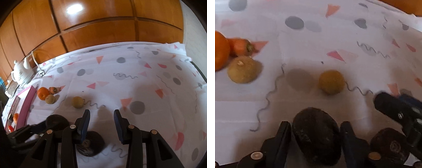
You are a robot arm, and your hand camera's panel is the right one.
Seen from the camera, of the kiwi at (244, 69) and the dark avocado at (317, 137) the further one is the kiwi.
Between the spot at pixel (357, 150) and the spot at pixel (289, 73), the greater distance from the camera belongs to the spot at pixel (289, 73).
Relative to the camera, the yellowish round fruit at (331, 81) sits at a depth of 15.8 centimeters.
